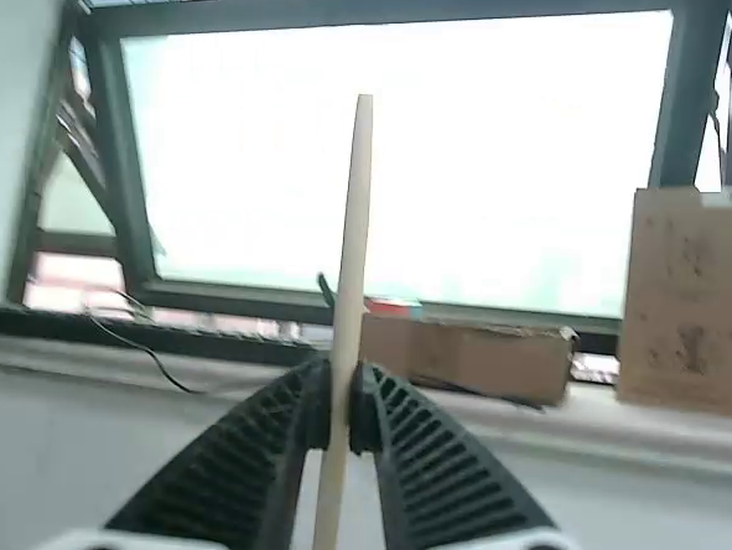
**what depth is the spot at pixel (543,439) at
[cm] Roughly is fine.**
I'd estimate 40 centimetres.

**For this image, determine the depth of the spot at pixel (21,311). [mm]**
The camera is 539 millimetres from the spot at pixel (21,311).

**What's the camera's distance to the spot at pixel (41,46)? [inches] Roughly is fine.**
It's 32 inches away.

